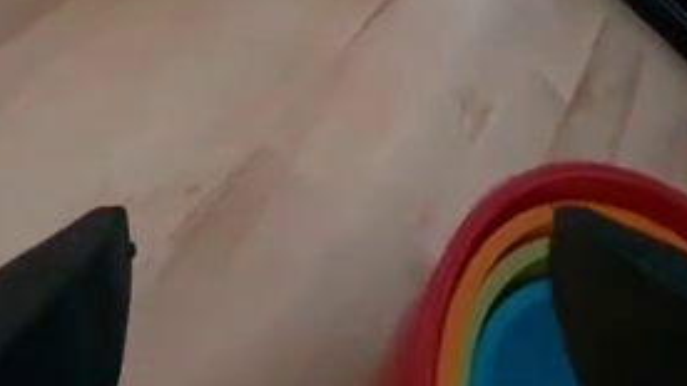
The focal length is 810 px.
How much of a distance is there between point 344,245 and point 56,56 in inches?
6.26

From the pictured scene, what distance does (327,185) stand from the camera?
15.70 inches

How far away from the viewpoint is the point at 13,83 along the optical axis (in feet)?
1.072

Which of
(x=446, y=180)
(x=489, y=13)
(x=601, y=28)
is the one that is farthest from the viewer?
(x=601, y=28)

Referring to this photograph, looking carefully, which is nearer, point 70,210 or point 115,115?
point 70,210

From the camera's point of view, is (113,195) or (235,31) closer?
(113,195)

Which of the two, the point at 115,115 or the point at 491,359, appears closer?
the point at 491,359

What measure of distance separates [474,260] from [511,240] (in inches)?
0.97

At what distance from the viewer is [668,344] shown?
85 mm

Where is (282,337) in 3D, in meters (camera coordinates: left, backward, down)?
(0.027, -0.349, 0.060)

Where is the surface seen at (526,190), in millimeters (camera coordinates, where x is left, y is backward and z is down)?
(-66, -301, -2)

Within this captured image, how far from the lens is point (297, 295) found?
36.3 cm

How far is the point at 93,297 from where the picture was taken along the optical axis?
0.087m

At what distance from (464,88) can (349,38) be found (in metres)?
0.082

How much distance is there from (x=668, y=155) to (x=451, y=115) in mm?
200

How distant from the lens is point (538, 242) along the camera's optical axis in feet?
1.064

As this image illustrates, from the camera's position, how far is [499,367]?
31.5cm

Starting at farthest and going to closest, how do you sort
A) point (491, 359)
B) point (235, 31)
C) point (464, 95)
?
1. point (464, 95)
2. point (235, 31)
3. point (491, 359)

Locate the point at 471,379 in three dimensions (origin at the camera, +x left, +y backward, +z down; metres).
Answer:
(-0.042, -0.282, 0.062)

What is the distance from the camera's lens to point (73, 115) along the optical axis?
0.335 meters

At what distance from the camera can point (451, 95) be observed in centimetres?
48.3

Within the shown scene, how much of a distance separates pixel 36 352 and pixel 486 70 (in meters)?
0.466

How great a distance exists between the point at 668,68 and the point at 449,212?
0.306m
